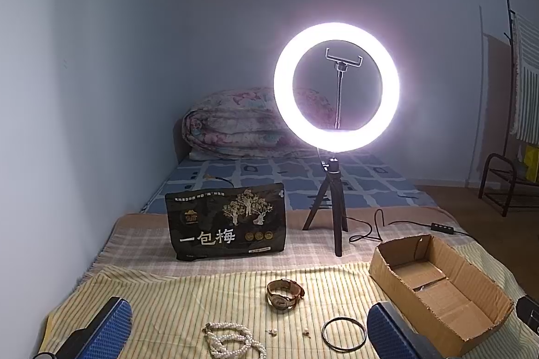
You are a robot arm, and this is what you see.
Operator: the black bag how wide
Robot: Maybe 5.6 in.
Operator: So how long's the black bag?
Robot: My estimate is 9.3 in.
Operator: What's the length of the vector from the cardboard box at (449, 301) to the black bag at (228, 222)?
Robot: Roughly 18.3 in.
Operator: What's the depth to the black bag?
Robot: About 22.5 in from the camera.
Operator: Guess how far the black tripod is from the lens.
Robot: Looks like 22.8 in.
